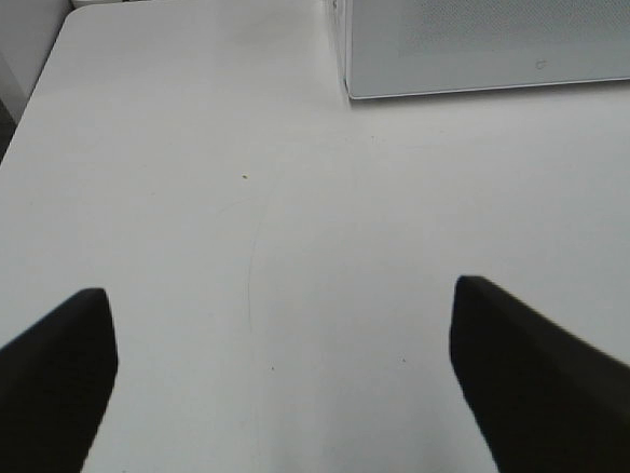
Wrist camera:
Q: What 3D move, in the hand's own frame, puts the fingertips on the white microwave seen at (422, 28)? Tell me briefly.
A: Looks like 0.127 m right, 0.045 m up and 0.386 m forward.
